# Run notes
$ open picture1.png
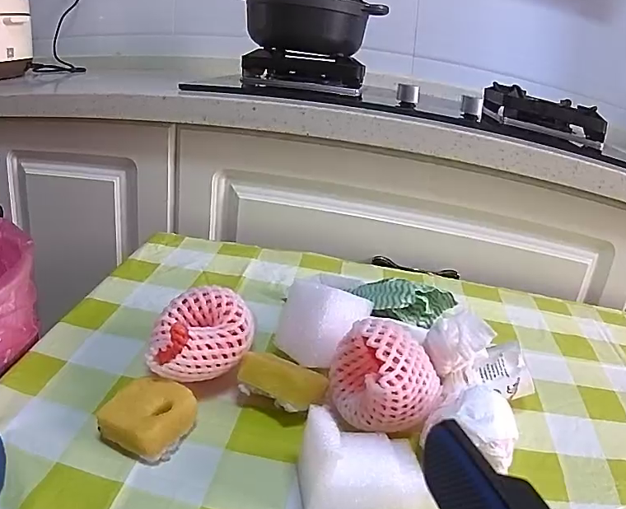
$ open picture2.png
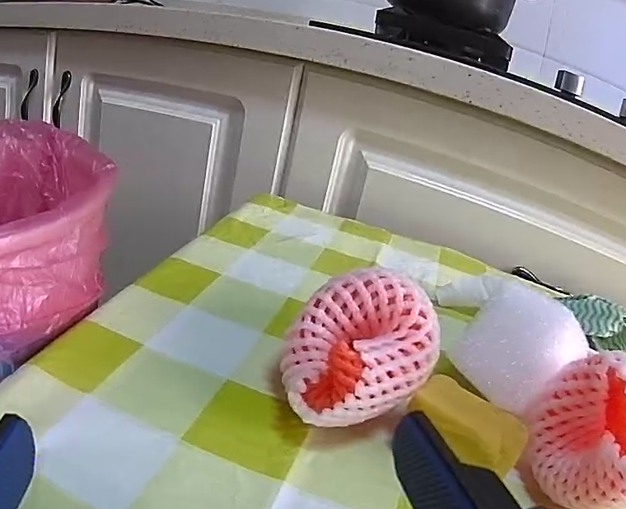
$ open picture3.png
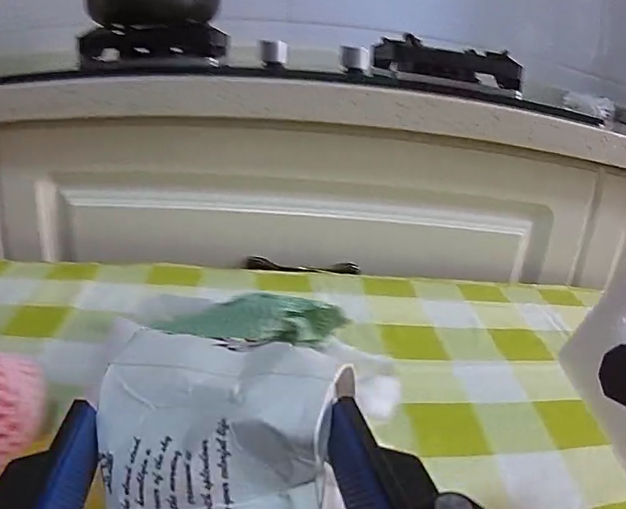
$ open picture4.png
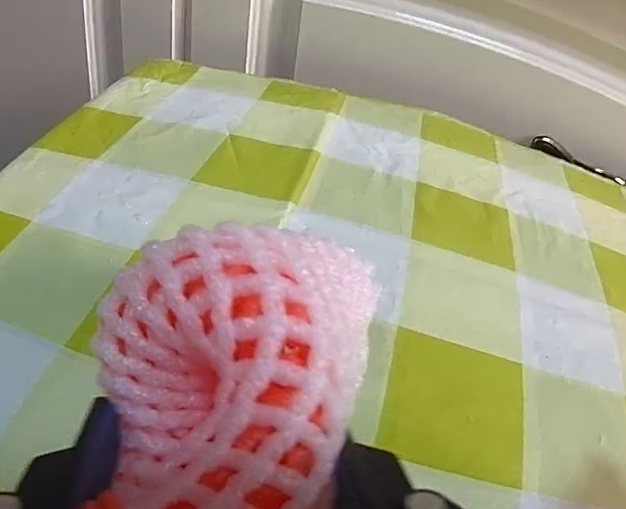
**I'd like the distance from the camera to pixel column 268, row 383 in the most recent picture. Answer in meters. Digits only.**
0.100

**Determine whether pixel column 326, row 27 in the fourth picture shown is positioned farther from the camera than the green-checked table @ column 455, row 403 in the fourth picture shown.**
yes

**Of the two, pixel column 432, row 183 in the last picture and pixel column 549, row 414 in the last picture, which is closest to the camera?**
pixel column 549, row 414 in the last picture

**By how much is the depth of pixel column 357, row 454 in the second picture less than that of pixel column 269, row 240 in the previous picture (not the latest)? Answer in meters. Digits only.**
0.318

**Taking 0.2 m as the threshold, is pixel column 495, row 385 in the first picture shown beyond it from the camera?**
yes

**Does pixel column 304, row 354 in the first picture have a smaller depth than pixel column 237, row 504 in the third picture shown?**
no

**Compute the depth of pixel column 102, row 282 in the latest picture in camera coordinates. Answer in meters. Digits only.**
0.187

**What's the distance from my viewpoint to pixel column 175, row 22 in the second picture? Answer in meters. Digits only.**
0.562

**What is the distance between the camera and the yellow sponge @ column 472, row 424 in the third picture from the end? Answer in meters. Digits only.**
0.242

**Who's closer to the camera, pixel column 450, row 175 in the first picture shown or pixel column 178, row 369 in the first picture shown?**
pixel column 178, row 369 in the first picture shown

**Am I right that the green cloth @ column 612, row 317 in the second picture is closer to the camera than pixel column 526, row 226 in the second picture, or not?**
yes

